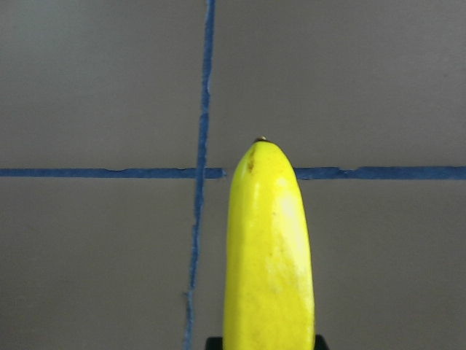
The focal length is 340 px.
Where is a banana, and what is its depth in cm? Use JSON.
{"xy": [269, 292], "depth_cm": 11.5}
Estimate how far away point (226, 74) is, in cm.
32.5
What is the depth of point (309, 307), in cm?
11.7
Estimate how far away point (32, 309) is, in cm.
36.0
